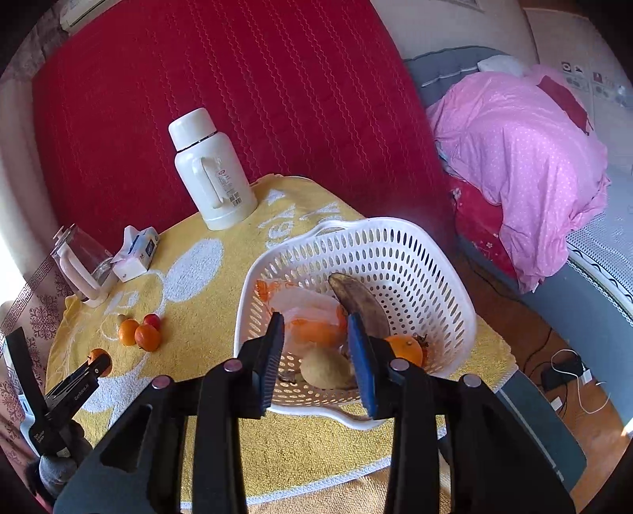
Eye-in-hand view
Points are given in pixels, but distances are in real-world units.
**what is distance between the point at 506,360 and the point at 289,99**
96 centimetres.

**How far back from the lens is the point at 401,62?**
78 centimetres.

**How far is the point at 466,173 from the point at 401,62?**
60 centimetres.

**Compare the depth of the point at 506,360 and the point at 465,84. Which is farther?**
The point at 465,84.

**How far is the point at 222,349 from me, looking through this camera?**
25 centimetres.

**From the camera's point of view, is the point at 289,99 more than 40 centimetres away? True or false?**
True.

**Looking at this photo, what's the depth of the point at 323,323?**
19 centimetres.

